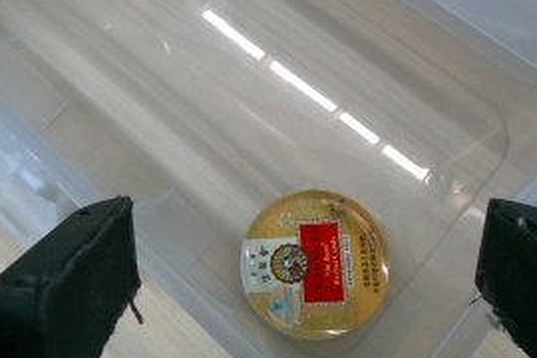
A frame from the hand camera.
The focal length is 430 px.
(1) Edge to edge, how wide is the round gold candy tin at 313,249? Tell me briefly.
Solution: Around 6.6 centimetres across.
